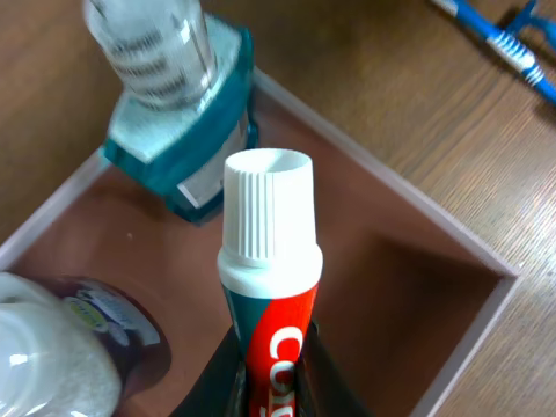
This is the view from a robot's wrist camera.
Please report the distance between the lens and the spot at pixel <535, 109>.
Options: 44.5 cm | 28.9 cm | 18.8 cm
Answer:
28.9 cm
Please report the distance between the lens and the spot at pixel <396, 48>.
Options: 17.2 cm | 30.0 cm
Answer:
30.0 cm
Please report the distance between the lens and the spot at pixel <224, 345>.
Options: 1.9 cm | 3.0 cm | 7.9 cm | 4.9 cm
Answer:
7.9 cm
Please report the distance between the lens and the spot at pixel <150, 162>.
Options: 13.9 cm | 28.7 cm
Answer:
13.9 cm
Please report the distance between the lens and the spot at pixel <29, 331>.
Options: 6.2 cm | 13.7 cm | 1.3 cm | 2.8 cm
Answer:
13.7 cm
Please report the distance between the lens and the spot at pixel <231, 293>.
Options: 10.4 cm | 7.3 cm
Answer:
7.3 cm
